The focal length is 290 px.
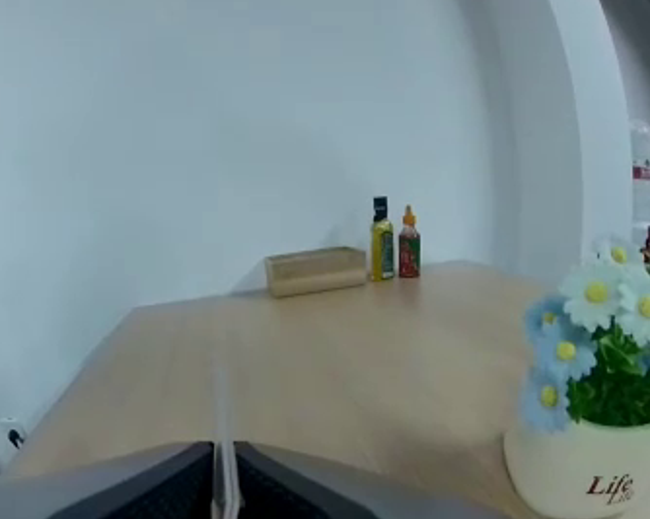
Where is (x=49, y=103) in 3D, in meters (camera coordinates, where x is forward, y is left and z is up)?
(0.502, 0.653, 0.444)

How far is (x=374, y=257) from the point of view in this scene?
2.537 ft

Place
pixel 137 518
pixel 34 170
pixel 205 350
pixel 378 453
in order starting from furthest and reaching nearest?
pixel 34 170 > pixel 205 350 > pixel 378 453 > pixel 137 518

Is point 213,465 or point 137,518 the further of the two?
point 213,465

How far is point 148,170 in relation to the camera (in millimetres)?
626

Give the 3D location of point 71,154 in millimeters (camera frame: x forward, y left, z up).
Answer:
(542, 602, 296)

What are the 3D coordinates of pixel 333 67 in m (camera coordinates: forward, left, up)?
(0.773, -0.051, 0.523)

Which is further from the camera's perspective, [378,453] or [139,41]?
[139,41]

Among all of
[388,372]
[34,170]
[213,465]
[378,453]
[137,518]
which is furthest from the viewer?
[34,170]

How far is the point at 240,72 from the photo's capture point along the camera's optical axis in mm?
683

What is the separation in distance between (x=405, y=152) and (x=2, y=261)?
118.5 cm

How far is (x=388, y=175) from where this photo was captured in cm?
86.6

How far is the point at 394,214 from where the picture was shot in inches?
34.94

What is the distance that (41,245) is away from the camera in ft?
1.735

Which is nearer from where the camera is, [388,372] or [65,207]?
[388,372]

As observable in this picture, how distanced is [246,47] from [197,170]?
0.354 meters

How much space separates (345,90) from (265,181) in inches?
13.47

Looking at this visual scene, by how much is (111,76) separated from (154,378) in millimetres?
741

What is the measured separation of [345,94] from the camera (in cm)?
79.2

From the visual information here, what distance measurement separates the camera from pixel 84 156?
55.7 centimetres

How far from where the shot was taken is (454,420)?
10.79 inches

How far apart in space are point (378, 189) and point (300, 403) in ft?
2.234

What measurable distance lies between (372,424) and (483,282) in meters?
0.575
